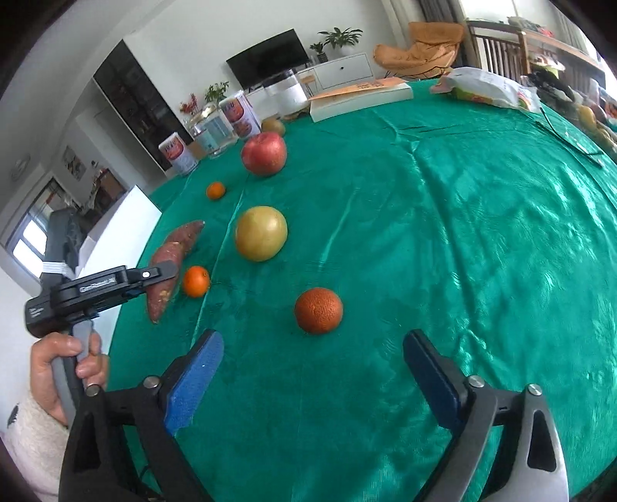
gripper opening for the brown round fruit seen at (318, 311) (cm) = 3.2
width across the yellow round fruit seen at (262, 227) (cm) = 5.0
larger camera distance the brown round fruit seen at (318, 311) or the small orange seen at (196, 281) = small orange
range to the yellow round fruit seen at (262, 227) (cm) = 20.9
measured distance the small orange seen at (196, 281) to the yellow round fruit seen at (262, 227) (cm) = 9.0
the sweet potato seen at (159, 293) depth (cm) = 21.2
